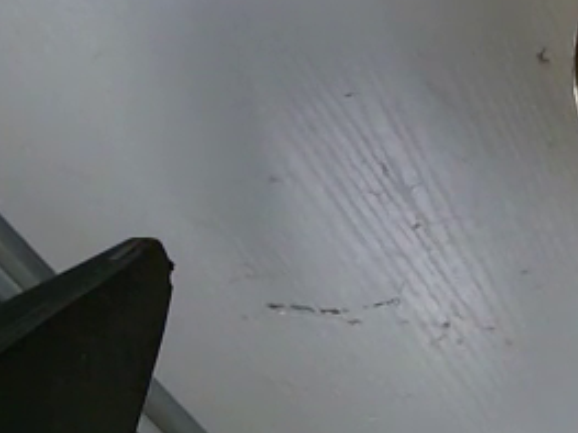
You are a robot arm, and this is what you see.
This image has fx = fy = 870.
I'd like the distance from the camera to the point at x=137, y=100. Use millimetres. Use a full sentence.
The estimated depth of the point at x=137, y=100 from the camera is 233 millimetres.
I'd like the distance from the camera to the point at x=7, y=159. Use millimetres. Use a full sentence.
The estimated depth of the point at x=7, y=159 from the camera is 253 millimetres.
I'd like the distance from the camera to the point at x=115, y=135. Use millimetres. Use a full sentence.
The estimated depth of the point at x=115, y=135 from the camera is 241 millimetres.
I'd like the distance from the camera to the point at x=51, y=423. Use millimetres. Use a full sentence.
The estimated depth of the point at x=51, y=423 from the camera is 115 millimetres.
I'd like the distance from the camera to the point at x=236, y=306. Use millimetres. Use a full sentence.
The estimated depth of the point at x=236, y=306 from the camera is 272 millimetres.
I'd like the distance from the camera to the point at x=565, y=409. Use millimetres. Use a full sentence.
The estimated depth of the point at x=565, y=409 from the camera is 275 millimetres.
